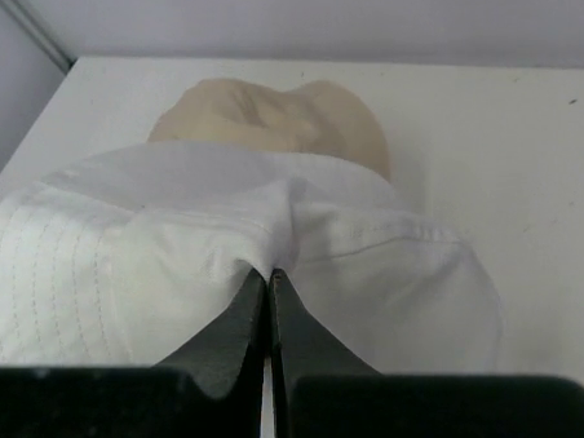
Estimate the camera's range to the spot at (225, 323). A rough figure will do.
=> 10 centimeters.
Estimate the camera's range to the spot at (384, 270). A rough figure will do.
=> 19 centimeters.
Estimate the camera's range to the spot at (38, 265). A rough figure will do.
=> 17 centimeters.
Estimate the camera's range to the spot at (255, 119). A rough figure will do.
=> 36 centimeters.
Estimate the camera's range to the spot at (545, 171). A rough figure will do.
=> 52 centimeters.
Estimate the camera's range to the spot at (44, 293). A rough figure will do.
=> 17 centimeters.
